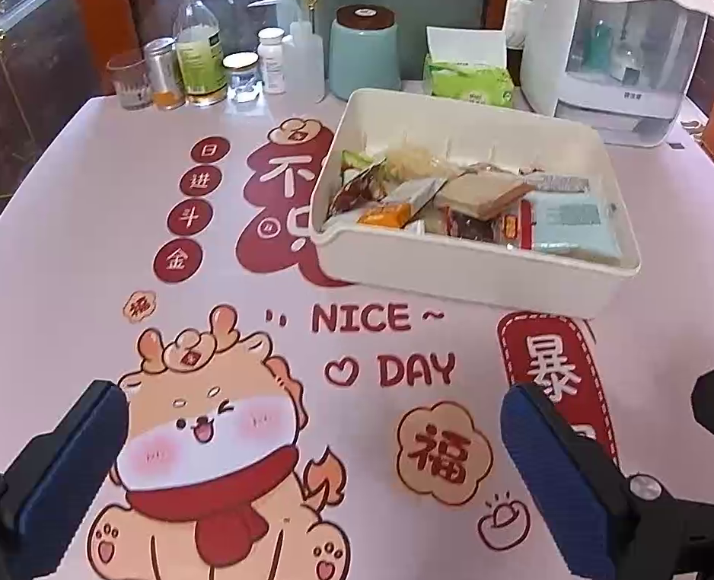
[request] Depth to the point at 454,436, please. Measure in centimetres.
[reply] approximately 35.8 cm
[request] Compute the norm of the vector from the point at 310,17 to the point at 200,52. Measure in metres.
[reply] approximately 0.188 m
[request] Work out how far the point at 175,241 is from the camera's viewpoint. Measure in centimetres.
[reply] approximately 47.7 cm
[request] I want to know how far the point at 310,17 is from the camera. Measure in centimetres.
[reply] approximately 64.3 cm
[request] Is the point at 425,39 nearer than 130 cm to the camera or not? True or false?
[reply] true
